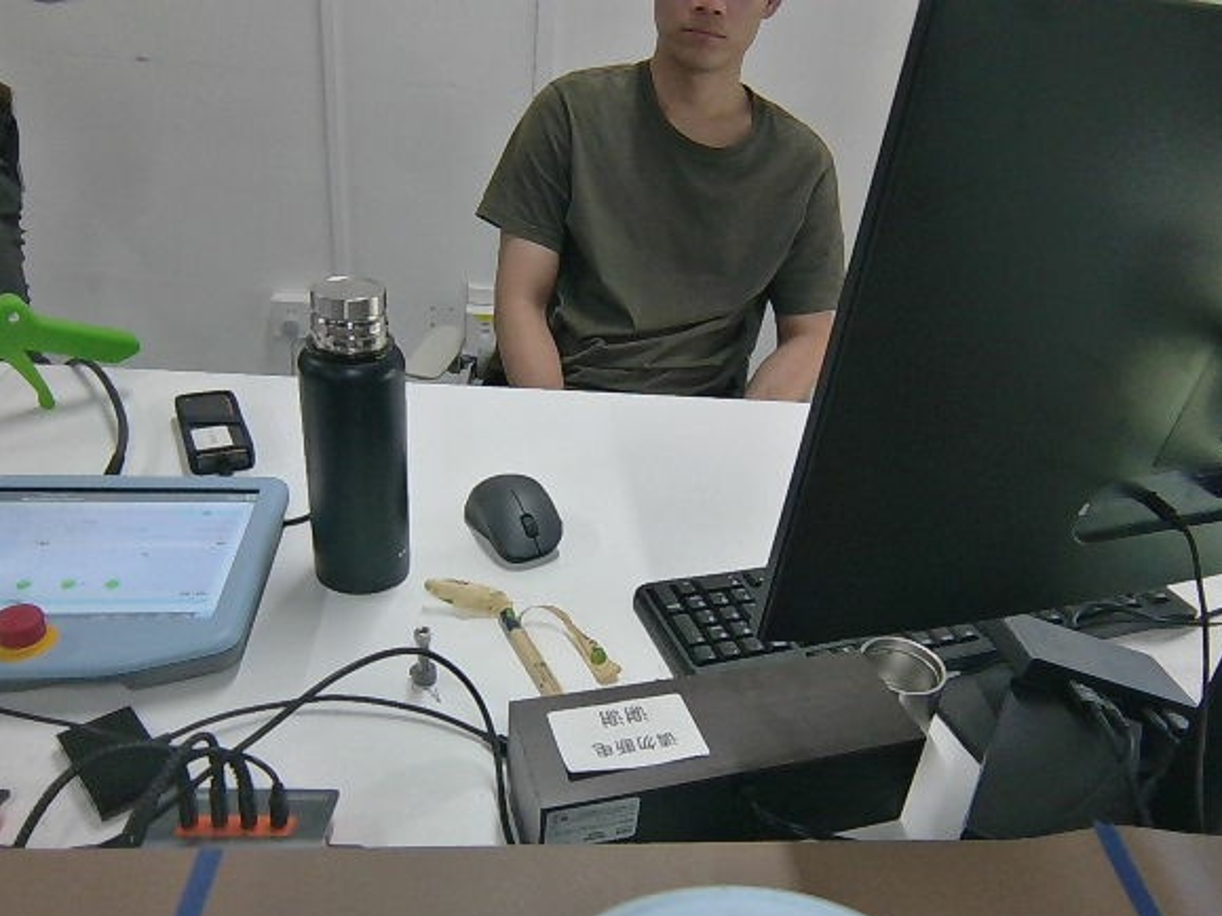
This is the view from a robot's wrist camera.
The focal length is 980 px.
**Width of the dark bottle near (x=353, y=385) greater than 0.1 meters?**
No.

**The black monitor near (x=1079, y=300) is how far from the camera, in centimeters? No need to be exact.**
Maybe 44 centimeters.

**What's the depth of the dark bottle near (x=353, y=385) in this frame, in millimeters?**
Maybe 643 millimeters.

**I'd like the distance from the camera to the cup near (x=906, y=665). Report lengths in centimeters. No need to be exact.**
Its depth is about 65 centimeters.

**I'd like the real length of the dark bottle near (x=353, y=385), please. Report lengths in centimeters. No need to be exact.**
Best guess, 23 centimeters.

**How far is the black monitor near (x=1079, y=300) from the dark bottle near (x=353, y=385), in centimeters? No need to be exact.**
Around 44 centimeters, point to point.

